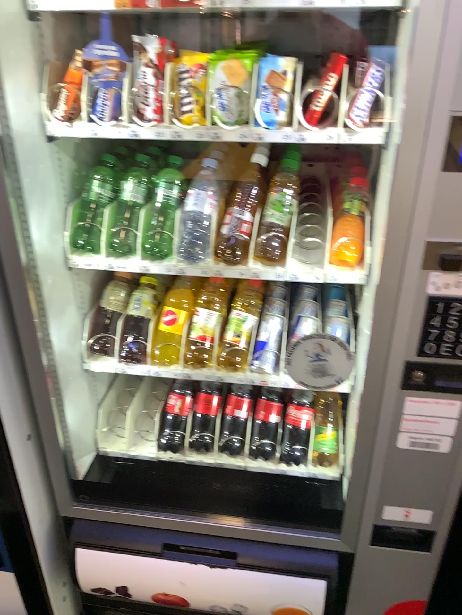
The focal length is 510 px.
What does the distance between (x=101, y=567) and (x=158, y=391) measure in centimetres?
46

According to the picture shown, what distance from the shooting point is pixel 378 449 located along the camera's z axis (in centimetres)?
100

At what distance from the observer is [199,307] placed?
1.24 metres

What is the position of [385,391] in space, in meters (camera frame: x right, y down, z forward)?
(0.28, 0.17, 0.94)

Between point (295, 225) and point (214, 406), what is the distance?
0.51 m

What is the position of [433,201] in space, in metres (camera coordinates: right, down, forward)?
(0.31, -0.15, 0.77)

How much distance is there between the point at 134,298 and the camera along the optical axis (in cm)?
126

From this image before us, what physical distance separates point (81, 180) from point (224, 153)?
0.42 metres

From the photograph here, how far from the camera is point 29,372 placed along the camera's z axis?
106cm

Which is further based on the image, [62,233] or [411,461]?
[62,233]

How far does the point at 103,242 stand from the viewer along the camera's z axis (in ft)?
3.73

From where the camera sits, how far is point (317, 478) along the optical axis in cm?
126

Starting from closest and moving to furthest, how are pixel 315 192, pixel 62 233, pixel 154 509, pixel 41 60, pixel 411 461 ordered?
pixel 41 60, pixel 411 461, pixel 62 233, pixel 154 509, pixel 315 192

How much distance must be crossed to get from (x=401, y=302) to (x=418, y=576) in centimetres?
70

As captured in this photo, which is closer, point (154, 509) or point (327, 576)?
point (327, 576)

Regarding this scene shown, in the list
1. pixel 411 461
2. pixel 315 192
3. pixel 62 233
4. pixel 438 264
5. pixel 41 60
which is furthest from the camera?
pixel 315 192

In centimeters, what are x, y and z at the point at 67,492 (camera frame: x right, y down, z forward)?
(-39, 46, 122)

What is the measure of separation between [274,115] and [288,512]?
84 centimetres

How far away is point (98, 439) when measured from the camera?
1.34m

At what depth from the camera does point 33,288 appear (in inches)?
39.5

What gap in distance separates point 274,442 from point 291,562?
0.31 meters

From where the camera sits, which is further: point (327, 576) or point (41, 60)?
point (327, 576)

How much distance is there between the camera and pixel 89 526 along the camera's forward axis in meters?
1.22
